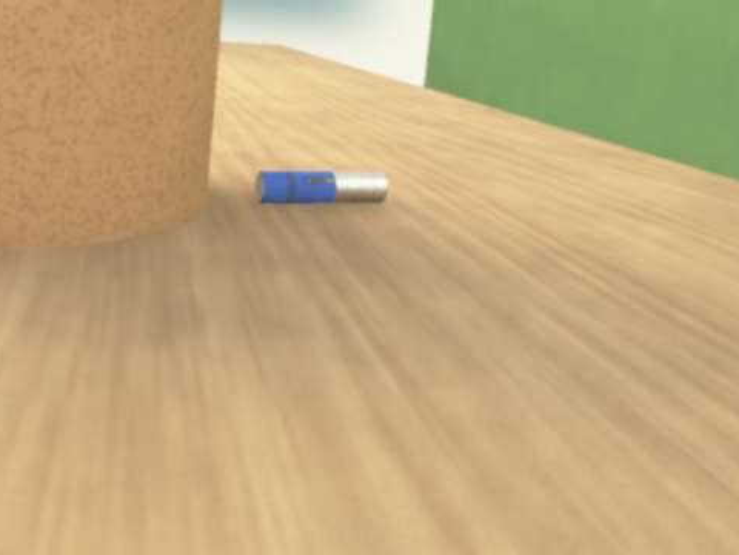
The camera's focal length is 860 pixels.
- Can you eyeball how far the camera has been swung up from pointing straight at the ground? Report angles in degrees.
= 73
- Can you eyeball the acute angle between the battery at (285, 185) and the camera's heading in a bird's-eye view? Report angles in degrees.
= 64
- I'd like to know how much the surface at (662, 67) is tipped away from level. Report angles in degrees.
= 90
